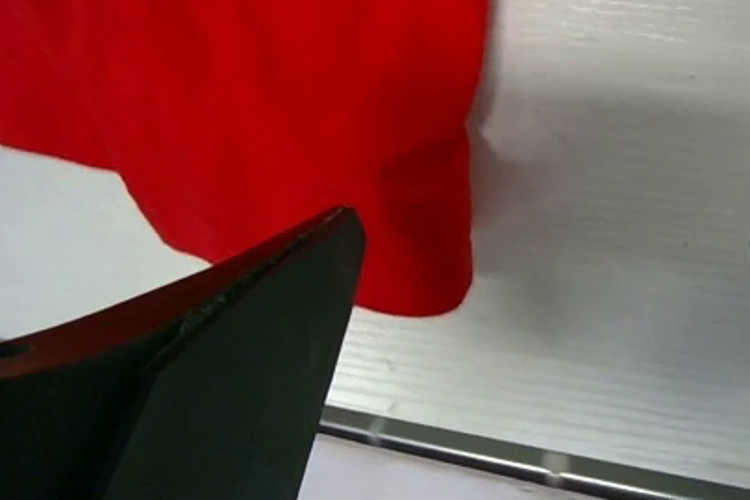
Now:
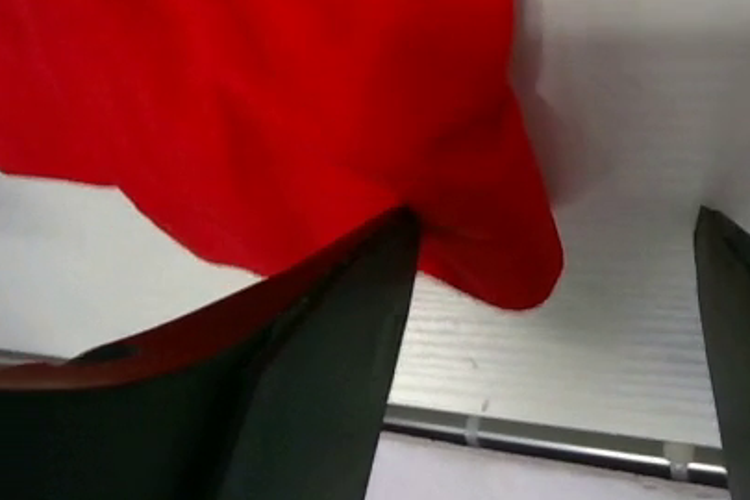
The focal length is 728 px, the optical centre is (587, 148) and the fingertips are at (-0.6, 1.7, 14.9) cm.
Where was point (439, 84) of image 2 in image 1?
[413, 119]
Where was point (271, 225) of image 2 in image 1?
[239, 219]
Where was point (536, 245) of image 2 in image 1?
[455, 259]
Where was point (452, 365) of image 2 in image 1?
[370, 366]
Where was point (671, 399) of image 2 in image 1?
[558, 409]
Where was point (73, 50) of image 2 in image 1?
[115, 50]
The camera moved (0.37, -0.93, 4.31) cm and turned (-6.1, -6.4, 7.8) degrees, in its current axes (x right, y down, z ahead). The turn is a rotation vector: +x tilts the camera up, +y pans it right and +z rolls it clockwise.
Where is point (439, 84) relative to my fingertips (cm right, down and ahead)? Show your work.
In image 1: (413, 119)
Lens distortion: small
With the camera's turn undone = (413, 119) rotated by (6.1, 6.4, -7.8) degrees = (488, 61)
Shift in x = 488 - 439 = 49 px
Pixels from centre = 488 - 587 = -99 px
Depth = (focal length * move right - pixels from centre * move ahead) / shift = (728 * 0.37 - (-99) * 4.31) / 49 = (269.36 - (-426.69)) / 49 = 696.05 / 49 = 14.2 cm
Right of the camera = (x - centre x) * depth / focal length = (439 - 587) * 14.2 / 728 = -2.9 cm
Down from the camera = (y - centre y) * depth / focal length = (84 - 148) * 14.2 / 728 = -1.2 cm
From the fingertips = (right, down, depth) - fingertips = (-2.9, -1.2, 14.2) - (-0.6, 1.7, 14.9) = (-2.3, -2.9, -0.7) cm
Between the fingers? no
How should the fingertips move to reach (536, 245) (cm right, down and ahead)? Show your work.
In image 1: (455, 259)
Lens distortion: small
With the camera's turn undone = (455, 259) rotated by (6.1, 6.4, -7.8) degrees = (549, 191)
Shift in y = 191 - 245 = -54 px
Pixels from centre = 191 - 148 = 43 px
Depth = (focal length * move down - pixels from centre * move ahead) / shift = (728 * (-0.93) - 43 * 4.31) / (-54) = (-677.04 - 185.33) / (-54) = -862.37 / (-54) = 16.0 cm
Right of the camera = (x - centre x) * depth / focal length = (536 - 587) * 16.0 / 728 = -1.1 cm
Down from the camera = (y - centre y) * depth / focal length = (245 - 148) * 16.0 / 728 = 2.1 cm
From the fingertips = (right, down, depth) - fingertips = (-1.1, 2.1, 16.0) - (-0.6, 1.7, 14.9) = (-0.5, 0.4, 1.1) cm
Between the fingers? maybe
